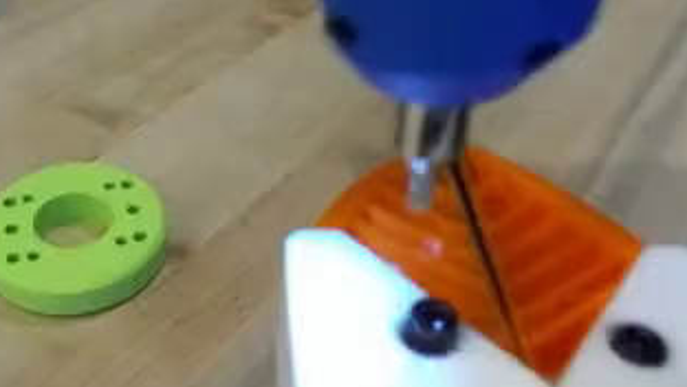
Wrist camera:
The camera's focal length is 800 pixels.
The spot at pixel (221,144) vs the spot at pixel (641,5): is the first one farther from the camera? no
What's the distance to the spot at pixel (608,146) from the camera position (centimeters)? It's 49.4 cm away.
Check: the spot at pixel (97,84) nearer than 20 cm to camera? no
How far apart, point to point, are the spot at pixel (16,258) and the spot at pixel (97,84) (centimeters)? 16.6 cm
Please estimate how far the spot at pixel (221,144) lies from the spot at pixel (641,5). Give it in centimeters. That's roughly 36.7 cm.
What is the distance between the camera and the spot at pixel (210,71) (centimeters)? Looks like 51.2 cm.
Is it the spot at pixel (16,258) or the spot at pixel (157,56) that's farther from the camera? The spot at pixel (157,56) is further.
